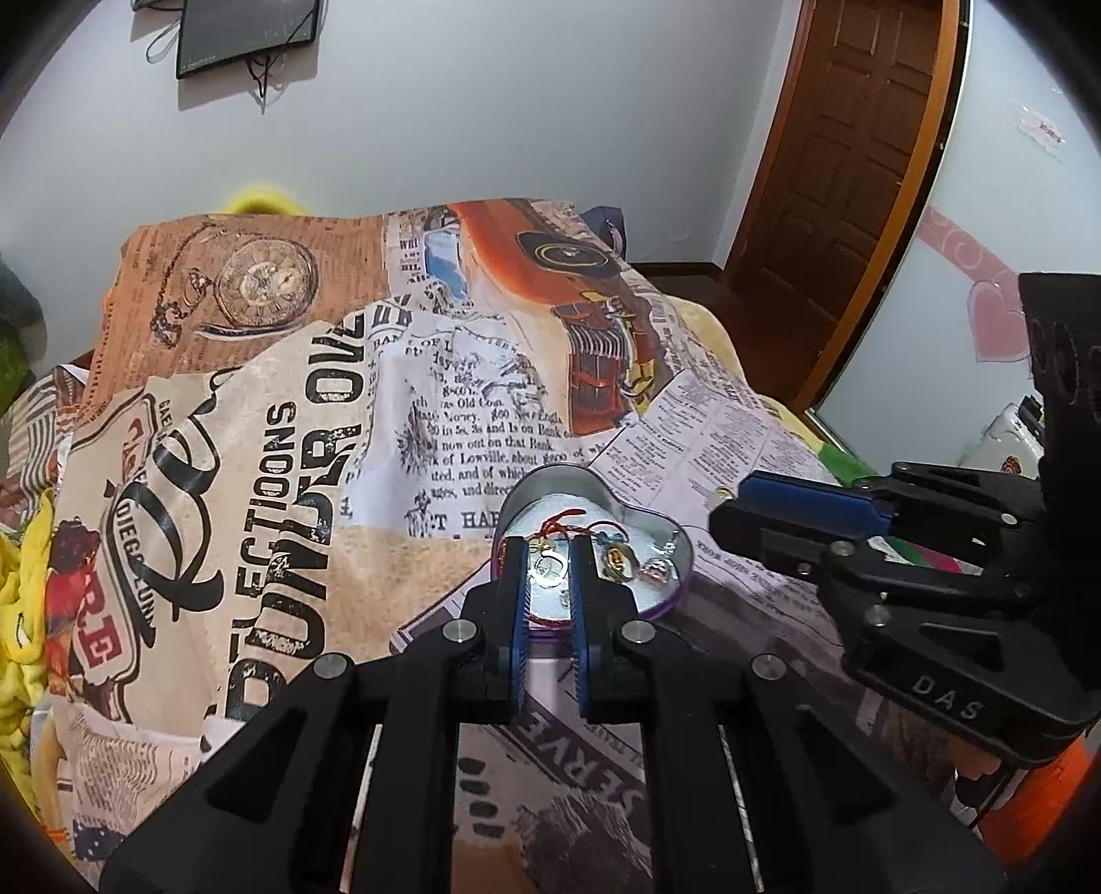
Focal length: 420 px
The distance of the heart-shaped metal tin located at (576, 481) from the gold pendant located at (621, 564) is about five centimetres.
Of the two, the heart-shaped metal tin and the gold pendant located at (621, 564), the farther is the heart-shaped metal tin.
